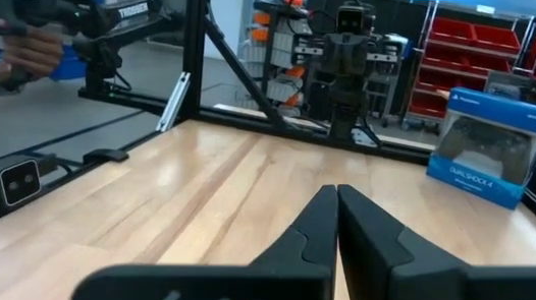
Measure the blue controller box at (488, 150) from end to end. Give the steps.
Real span ≈ 18.1 cm
Endpoints: (475, 194), (505, 97)
Span in pixels = sqrt((505 - 475)^2 + (194 - 97)^2) = 102 px
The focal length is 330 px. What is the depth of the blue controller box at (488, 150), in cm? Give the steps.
Distance from the camera = focal length * real span / span in pixels = 330 * 18.1 / 102 = 58.6 cm
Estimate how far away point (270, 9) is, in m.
2.486
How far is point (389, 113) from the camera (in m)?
4.173
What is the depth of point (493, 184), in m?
0.588
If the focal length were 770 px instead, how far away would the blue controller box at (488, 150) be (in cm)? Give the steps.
Distance from the camera = focal length * real span / span in pixels = 770 * 18.1 / 102 = 136.6 cm
